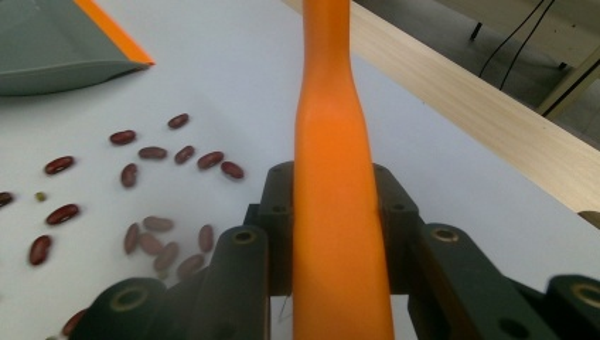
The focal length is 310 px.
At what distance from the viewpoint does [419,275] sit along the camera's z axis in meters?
0.069

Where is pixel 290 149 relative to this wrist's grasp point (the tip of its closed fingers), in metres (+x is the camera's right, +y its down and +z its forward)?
(-0.015, -0.020, 0.095)

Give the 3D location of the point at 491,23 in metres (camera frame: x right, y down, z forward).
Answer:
(0.679, -0.515, 1.078)

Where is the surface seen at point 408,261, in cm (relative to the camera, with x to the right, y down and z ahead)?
(2.7, 2.3, 7.6)

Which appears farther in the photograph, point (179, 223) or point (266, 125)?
point (266, 125)

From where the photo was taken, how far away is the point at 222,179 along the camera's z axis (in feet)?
0.623

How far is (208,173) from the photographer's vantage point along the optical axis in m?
0.192

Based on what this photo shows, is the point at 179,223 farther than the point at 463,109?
No

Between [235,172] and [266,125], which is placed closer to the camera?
[235,172]

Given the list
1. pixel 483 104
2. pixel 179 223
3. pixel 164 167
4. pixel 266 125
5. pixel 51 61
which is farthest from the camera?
pixel 483 104

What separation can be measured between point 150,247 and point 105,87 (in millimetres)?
141

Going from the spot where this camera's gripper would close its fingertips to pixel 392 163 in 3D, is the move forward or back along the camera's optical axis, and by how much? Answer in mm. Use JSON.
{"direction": "forward", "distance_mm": 93}

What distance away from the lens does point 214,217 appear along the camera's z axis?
0.175 m

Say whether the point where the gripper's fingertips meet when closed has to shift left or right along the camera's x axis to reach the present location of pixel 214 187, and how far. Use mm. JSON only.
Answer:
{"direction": "left", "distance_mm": 60}

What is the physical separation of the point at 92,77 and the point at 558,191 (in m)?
0.354

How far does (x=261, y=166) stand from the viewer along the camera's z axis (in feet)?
0.647

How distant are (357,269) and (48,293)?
158mm

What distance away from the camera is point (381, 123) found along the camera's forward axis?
0.226 metres

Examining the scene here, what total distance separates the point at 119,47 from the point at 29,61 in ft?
0.217

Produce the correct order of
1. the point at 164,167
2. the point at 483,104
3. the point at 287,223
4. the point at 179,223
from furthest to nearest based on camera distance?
1. the point at 483,104
2. the point at 164,167
3. the point at 179,223
4. the point at 287,223

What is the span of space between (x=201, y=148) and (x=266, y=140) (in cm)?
4.3

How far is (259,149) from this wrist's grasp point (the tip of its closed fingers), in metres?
0.101

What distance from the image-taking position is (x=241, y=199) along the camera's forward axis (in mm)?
183

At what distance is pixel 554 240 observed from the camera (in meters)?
0.181

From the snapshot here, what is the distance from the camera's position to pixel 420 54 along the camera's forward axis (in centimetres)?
31.6

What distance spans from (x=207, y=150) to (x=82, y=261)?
9.0 centimetres

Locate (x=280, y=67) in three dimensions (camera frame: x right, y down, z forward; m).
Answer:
(-0.015, -0.085, 0.256)
